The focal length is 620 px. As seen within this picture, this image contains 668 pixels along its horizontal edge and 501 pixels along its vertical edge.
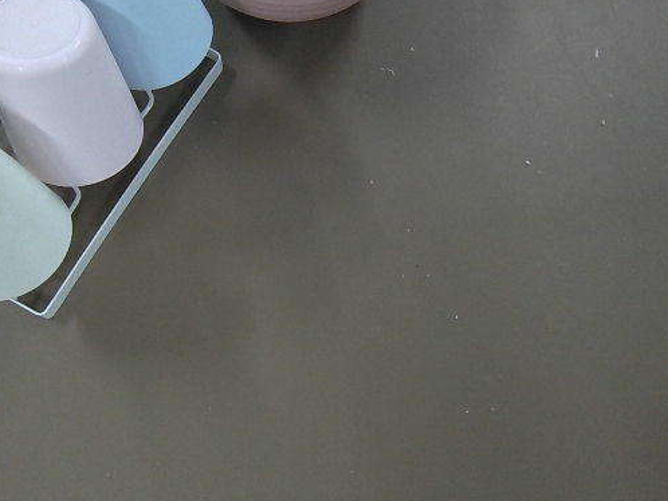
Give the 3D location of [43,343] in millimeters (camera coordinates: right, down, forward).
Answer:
(-197, 63, 415)

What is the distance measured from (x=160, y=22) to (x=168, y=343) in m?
0.204

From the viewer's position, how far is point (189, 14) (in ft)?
1.189

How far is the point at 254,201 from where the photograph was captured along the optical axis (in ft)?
1.477

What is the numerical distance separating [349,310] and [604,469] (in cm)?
20.1

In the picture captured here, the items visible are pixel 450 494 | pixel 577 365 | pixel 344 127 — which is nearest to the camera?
pixel 450 494

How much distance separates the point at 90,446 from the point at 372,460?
18.5 cm

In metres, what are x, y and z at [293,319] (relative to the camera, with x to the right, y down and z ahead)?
(-0.028, 0.048, 0.430)

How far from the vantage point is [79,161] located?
1.136 feet

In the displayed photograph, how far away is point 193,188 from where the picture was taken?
1.477 ft

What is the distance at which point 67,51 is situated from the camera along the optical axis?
30.3cm

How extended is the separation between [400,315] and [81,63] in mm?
253

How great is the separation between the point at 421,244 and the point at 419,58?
0.487 ft

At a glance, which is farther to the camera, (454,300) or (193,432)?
(454,300)

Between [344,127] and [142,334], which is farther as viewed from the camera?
[344,127]

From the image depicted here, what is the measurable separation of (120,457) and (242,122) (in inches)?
9.85

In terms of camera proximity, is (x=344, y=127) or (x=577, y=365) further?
(x=344, y=127)

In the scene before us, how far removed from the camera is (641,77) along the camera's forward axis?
495 millimetres

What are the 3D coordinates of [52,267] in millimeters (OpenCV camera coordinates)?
(-157, 9, 344)

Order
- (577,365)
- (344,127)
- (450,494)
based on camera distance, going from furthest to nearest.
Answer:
(344,127), (577,365), (450,494)

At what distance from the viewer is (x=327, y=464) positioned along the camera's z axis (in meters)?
0.406

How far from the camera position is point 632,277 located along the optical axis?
0.452 meters

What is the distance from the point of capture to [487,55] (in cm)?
49.2
